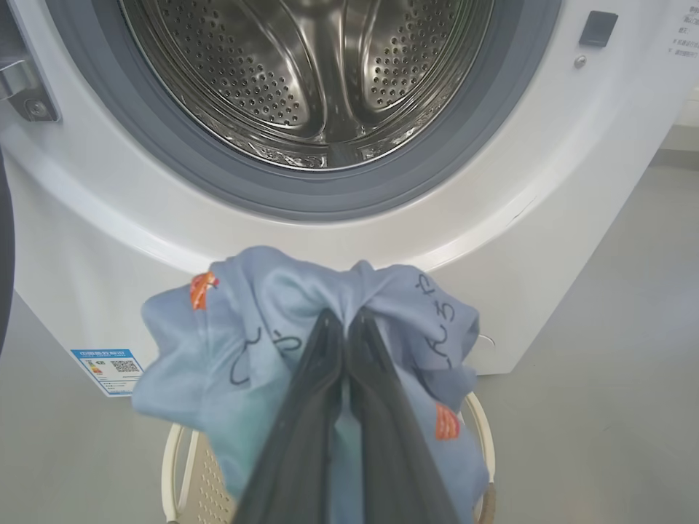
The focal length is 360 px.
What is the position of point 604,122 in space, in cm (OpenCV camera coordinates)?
(20.3, -11.1, 27.7)

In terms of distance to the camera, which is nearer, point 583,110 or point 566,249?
point 583,110

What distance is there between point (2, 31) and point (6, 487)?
0.49m

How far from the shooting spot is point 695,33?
9.30 inches

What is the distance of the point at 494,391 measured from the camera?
1.743 feet

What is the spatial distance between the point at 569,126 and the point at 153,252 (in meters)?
0.37

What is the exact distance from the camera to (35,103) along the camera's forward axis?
0.23m

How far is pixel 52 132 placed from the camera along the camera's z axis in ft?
0.82

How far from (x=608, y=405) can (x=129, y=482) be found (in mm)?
647

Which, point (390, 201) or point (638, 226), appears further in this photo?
point (638, 226)

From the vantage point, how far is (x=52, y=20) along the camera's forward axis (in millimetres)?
202

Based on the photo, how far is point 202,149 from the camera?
0.29m

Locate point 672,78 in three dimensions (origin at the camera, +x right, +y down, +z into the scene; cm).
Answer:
(24.4, -13.9, 25.7)

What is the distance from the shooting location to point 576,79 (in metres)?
0.26

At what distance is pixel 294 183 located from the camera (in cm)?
32.1

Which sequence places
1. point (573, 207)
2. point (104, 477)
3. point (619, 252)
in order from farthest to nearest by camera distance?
point (619, 252) → point (104, 477) → point (573, 207)

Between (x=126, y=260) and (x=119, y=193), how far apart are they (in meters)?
0.06

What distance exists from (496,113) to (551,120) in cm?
4.9

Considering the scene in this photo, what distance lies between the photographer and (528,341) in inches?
19.02

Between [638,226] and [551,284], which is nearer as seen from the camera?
[551,284]

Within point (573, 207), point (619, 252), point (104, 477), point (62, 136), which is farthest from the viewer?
point (619, 252)

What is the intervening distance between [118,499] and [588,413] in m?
0.61

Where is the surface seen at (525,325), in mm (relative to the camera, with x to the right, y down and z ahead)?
(222, 81, 456)
